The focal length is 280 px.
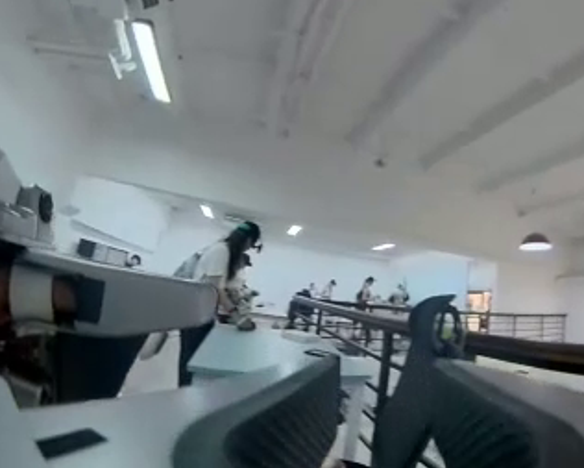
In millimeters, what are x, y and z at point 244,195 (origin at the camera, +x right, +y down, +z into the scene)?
(-714, -574, 4300)

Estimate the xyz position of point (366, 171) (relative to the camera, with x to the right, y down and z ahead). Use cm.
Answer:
(123.8, -108.1, 454.6)

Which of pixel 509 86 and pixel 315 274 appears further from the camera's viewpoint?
pixel 315 274

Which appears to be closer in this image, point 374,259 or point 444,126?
point 444,126

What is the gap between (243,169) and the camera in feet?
14.132

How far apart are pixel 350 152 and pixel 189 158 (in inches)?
99.43

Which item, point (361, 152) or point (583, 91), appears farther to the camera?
point (361, 152)

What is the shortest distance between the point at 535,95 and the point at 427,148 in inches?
80.96

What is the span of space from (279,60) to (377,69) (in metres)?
1.110

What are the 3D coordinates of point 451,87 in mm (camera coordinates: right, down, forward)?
(1854, -1837, 2754)

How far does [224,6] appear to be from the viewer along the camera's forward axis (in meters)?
2.330

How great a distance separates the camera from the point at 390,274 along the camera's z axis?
5.497 meters

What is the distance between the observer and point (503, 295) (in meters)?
4.139

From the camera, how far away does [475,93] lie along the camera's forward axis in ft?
8.831

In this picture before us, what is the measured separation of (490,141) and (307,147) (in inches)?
115.91

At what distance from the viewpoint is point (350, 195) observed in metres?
4.495

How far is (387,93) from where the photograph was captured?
10.366ft

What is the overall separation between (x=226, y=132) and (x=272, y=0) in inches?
90.27

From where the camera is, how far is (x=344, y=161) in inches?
177.21

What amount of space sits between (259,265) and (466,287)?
414.5cm

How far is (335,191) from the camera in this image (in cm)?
446.7
